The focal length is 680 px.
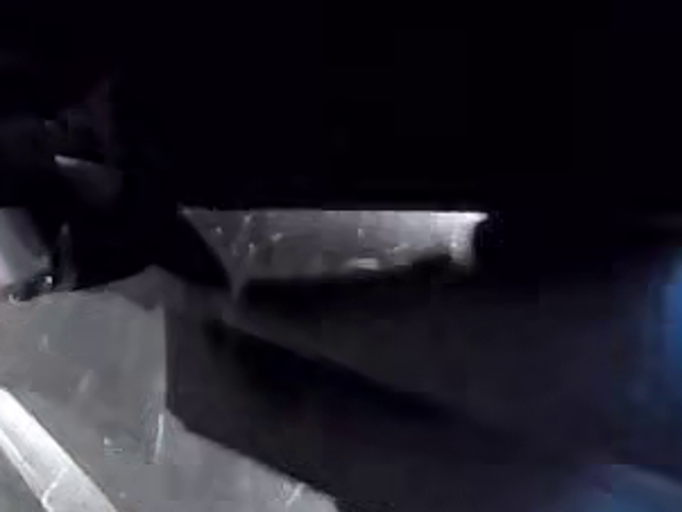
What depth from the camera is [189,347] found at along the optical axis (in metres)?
0.092

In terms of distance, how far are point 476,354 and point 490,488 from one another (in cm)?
1.3

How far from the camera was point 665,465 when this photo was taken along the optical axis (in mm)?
58

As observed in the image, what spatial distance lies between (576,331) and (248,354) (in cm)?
4.0

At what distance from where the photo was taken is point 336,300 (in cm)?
7.9

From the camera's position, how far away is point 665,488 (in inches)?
2.25

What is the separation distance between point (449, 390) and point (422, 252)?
1.5cm

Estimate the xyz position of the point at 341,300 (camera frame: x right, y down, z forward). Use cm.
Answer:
(0.0, 0.5, 7.8)

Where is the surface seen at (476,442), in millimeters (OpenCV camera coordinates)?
(13, 18, 67)

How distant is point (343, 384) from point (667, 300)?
0.110 feet

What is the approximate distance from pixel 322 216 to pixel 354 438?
1.02 inches

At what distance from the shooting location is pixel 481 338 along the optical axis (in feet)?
0.227

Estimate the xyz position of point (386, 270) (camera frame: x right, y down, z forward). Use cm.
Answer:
(0.5, 0.2, 7.6)

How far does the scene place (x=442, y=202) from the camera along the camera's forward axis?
75 millimetres

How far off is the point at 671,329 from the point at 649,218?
0.41 inches

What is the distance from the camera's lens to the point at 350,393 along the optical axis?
0.249 feet

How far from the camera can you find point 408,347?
7.3 centimetres

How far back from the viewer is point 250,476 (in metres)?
0.081
